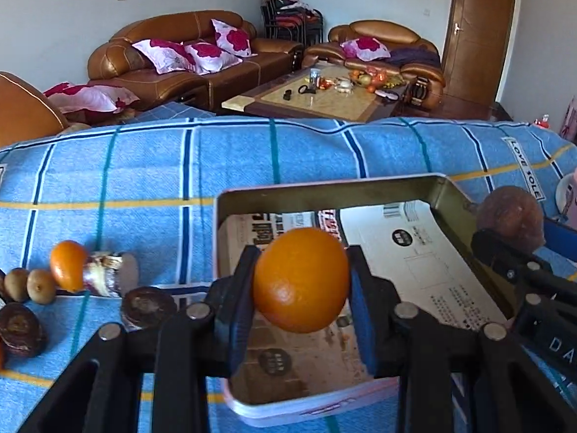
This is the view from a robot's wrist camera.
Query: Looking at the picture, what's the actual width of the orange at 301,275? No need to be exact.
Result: About 0.03m across.
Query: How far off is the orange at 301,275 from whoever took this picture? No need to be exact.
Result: Approximately 0.09m.
